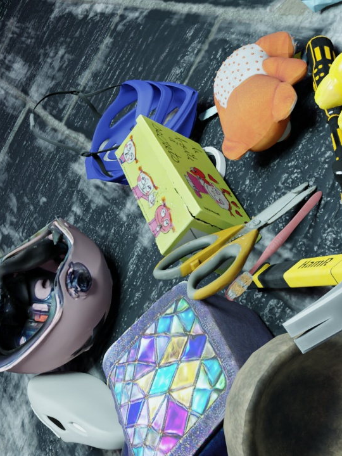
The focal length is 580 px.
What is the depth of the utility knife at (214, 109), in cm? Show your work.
Opposite edges: (198, 117), (304, 57)
Actual span across the line of sight ≈ 18.2 cm
Apparent span = √((304 - 198)² + (117 - 57)²) = 122 px
Depth = focal length × actual span / apparent span = 580 × 18.2 / 122 = 86.5 cm
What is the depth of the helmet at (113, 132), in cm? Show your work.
Opposite edges: (36, 135), (196, 110)
Actual span across the line of sight ≈ 25.5 cm
Apparent span = √((196 - 36)² + (135 - 110)²) = 162 px
Depth = focal length × actual span / apparent span = 580 × 25.5 / 162 = 91.3 cm
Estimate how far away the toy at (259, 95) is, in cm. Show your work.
Opposite edges: (260, 38), (259, 152)
Actual span across the line of sight ≈ 15.4 cm
Apparent span = √((260 - 259)² + (152 - 38)²) = 114 px
Depth = focal length × actual span / apparent span = 580 × 15.4 / 114 = 78.4 cm
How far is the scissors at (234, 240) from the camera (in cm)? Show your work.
Opposite edges: (153, 270), (316, 187)
Actual span across the line of sight ≈ 21.3 cm
Apparent span = √((316 - 153)² + (270 - 187)²) = 183 px
Depth = focal length × actual span / apparent span = 580 × 21.3 / 183 = 67.5 cm
